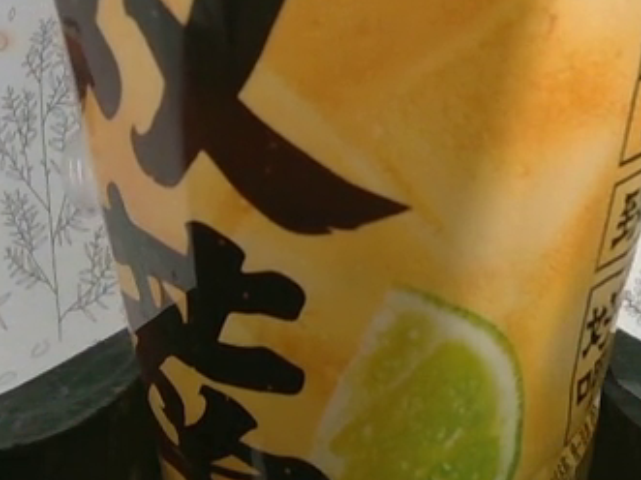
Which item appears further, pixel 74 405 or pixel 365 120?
pixel 74 405

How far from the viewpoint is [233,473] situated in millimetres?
73

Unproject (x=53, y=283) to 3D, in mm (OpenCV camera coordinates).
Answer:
(-130, 21, 382)

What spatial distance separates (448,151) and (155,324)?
0.109ft

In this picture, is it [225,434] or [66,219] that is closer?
[225,434]

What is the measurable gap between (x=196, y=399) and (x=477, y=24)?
42 millimetres

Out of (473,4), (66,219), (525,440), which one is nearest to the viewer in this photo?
(473,4)

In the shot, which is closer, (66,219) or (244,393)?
(244,393)

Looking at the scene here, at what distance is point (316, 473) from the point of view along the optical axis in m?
0.068

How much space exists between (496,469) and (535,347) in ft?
0.044

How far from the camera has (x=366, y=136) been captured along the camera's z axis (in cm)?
5.1

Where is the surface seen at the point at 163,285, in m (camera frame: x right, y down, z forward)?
(-0.013, 0.004, 0.066)

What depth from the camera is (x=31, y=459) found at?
2.54 inches

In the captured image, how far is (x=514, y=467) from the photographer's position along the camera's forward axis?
71mm

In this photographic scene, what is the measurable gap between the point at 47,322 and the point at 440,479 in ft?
1.144

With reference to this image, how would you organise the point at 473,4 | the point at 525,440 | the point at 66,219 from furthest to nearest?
the point at 66,219, the point at 525,440, the point at 473,4

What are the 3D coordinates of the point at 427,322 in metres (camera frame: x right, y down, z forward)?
(0.008, 0.006, 0.058)

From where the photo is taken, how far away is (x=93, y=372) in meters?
0.090

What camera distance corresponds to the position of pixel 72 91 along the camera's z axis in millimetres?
369

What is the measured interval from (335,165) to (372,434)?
25 millimetres

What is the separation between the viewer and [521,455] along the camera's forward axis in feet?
0.230

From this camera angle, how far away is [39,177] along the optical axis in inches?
14.84

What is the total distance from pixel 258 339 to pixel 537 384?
2.5 cm
